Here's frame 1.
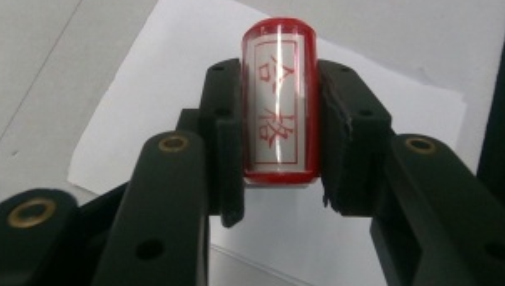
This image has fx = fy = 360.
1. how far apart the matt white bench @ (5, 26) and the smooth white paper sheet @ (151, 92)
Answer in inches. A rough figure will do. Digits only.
3
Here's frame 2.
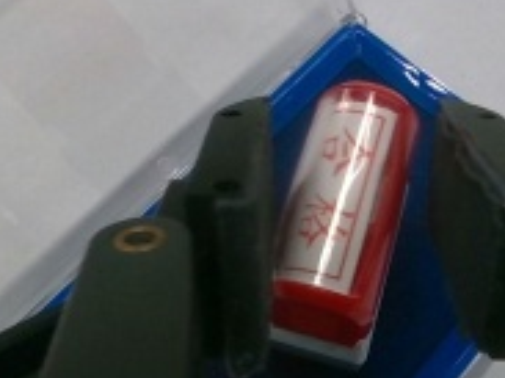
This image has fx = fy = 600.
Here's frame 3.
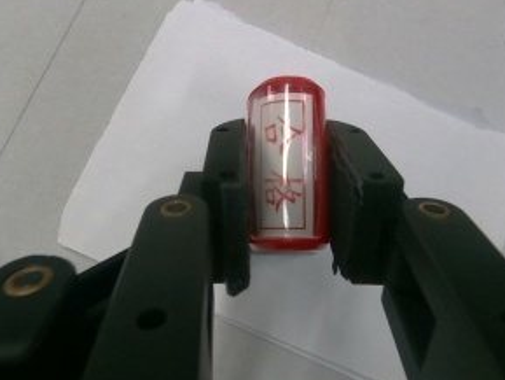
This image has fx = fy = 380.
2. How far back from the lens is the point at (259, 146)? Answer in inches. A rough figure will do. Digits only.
4
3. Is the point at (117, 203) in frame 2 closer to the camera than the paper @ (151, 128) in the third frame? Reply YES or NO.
NO
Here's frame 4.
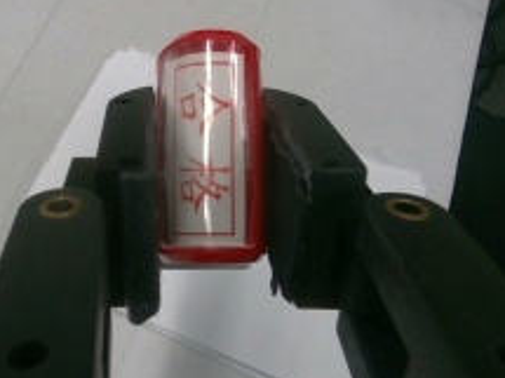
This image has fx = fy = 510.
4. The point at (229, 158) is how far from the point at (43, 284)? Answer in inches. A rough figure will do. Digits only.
2
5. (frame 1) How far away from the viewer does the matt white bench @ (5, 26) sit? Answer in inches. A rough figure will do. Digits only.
6
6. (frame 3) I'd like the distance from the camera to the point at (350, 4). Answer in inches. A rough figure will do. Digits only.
6
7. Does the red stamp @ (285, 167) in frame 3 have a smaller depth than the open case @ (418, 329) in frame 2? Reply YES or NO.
YES
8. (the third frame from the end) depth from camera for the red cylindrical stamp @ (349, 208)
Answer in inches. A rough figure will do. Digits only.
4
